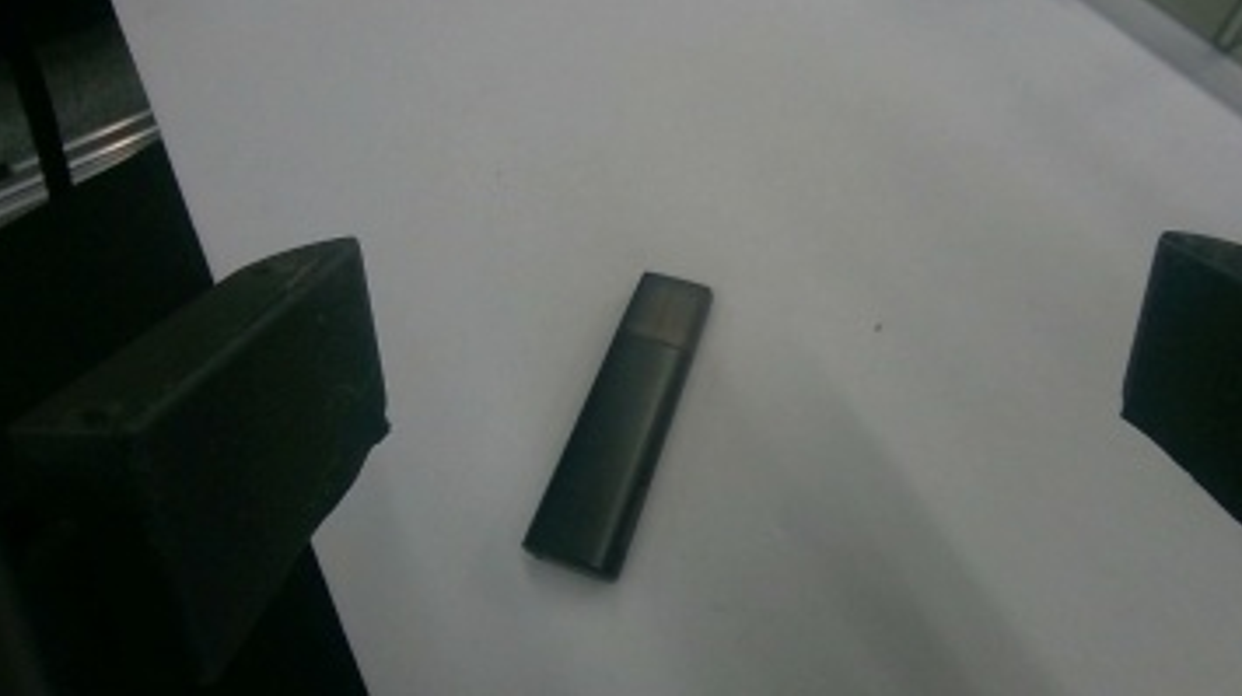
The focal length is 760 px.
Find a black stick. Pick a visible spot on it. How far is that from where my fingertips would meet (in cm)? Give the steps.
Where the fingertips would meet: pixel (758, 320), depth ≈ 11.2 cm
Black stick: pixel (624, 421), depth ≈ 14.6 cm
Forward = object depth - fingertip depth = 14.6 - 11.2 = 3.4 cm
Right of the fingertips ≈ -2.3 cm
Down from the fingertips ≈ 2.1 cm
Distance = √(forward² + right² + down²) = √(3.4² + (-2.3)² + 2.1²) = 4.6 cm
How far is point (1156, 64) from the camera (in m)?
0.195
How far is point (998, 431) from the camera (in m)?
0.148
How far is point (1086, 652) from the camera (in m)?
0.128
